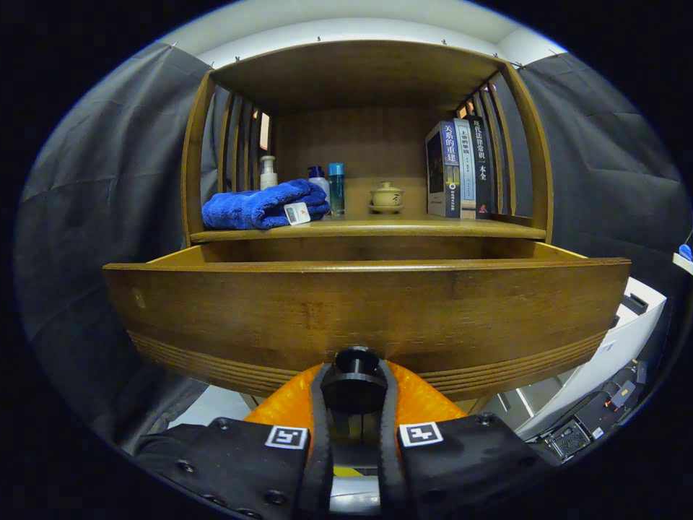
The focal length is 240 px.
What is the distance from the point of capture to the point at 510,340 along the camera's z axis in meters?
0.131

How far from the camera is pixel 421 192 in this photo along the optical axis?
0.602 m

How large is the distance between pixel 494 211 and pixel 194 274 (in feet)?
1.672

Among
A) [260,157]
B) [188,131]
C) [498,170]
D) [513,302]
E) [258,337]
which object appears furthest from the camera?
[260,157]

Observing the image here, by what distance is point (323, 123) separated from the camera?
1.876 feet

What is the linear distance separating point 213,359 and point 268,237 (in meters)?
0.191

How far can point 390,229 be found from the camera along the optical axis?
28.2 cm

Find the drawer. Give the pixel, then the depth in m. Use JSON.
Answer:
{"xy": [362, 310], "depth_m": 0.134}

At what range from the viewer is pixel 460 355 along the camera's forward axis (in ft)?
0.450

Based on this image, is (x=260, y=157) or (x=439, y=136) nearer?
(x=439, y=136)

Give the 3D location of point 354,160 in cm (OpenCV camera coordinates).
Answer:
(1.9, -31.4, 59.8)

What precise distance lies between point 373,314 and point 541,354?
15.7 centimetres

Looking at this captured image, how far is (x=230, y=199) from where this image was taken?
31.0 centimetres

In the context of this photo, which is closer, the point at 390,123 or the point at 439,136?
the point at 439,136

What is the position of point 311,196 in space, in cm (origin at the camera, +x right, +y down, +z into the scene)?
(-5.9, -12.2, 38.2)

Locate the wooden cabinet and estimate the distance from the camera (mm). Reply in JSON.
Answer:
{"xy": [539, 166], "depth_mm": 235}

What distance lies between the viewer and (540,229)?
0.263 metres

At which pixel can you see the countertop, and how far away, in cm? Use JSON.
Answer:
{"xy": [391, 228], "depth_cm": 28.2}

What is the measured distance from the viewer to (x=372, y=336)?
13.8cm

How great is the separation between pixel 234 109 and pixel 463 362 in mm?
632
